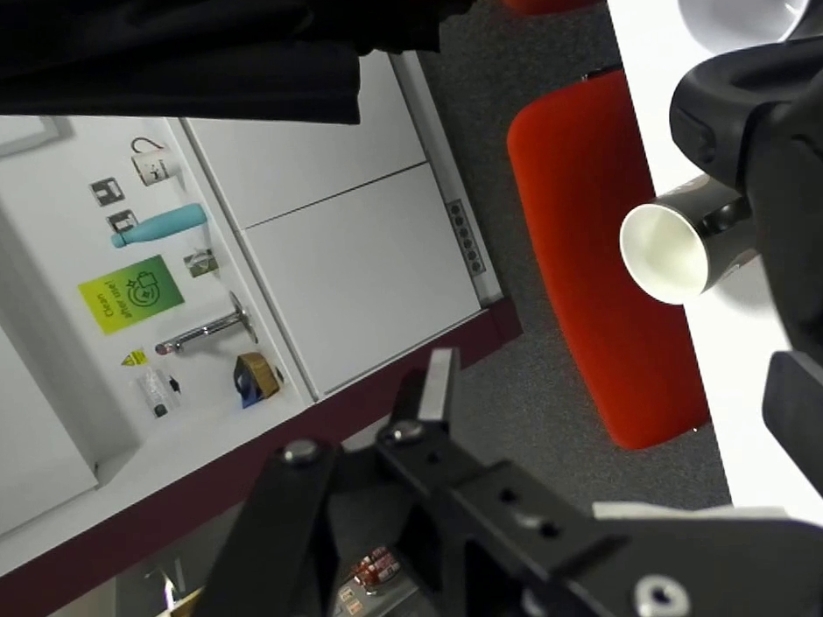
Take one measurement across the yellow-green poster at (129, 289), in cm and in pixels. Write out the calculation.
Actual size: about 19.2 cm
Endpoints: (121, 270), (142, 320)
Apparent size = sqrt((142 - 121)^2 + (320 - 270)^2) = 54 px
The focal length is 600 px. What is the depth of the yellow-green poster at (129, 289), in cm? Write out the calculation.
Distance from the camera = focal length * actual size / apparent size = 600 * 19.2 / 54 = 213.3 cm
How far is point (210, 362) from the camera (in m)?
2.275
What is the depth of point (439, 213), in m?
2.203
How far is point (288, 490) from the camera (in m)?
0.100
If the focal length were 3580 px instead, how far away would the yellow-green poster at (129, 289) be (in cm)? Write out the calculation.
Distance from the camera = focal length * actual size / apparent size = 3580 * 19.2 / 54 = 1272.9 cm
